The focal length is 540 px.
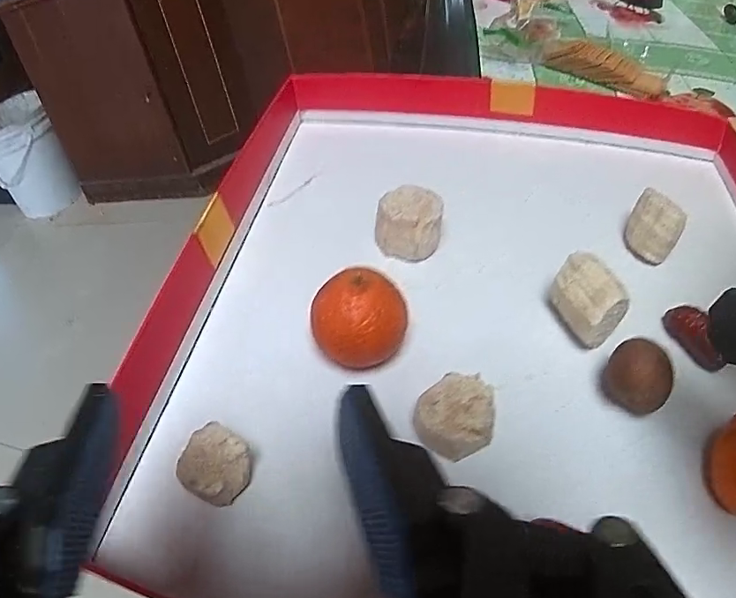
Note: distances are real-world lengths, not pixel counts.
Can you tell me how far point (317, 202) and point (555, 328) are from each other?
0.399ft

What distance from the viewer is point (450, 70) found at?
35.8cm

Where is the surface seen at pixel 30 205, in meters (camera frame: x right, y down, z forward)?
(-1.106, -0.303, 1.531)

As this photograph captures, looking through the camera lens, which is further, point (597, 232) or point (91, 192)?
point (91, 192)

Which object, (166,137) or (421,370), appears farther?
(166,137)

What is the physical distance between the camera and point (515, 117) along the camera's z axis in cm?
27.8

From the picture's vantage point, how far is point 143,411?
165 millimetres

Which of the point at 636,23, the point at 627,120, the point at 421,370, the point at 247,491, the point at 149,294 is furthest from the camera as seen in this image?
the point at 149,294

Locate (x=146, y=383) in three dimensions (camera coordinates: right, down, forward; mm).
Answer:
(-71, 29, 167)

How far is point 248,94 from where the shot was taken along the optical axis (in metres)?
1.456

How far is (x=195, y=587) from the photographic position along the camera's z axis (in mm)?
138

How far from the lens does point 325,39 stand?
1.314m

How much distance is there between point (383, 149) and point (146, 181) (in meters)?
1.425

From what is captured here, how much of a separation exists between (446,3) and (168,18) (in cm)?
101.6

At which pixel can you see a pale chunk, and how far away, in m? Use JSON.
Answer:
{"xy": [214, 464], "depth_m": 0.150}

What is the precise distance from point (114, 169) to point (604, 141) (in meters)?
1.538

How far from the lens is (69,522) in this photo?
0.072 m

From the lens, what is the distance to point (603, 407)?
17.3 cm
